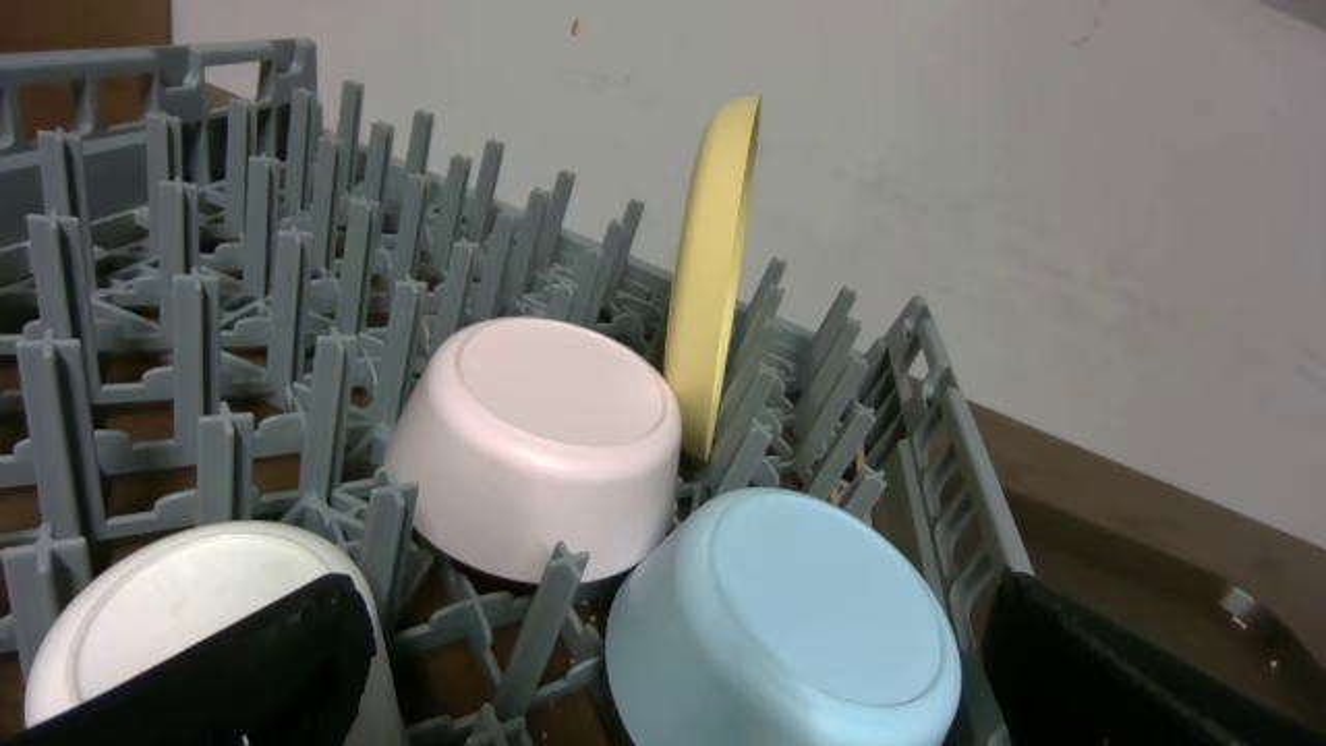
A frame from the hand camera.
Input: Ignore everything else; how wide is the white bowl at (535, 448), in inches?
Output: Close to 4.1 in.
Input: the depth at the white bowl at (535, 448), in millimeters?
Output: I'd say 222 mm.
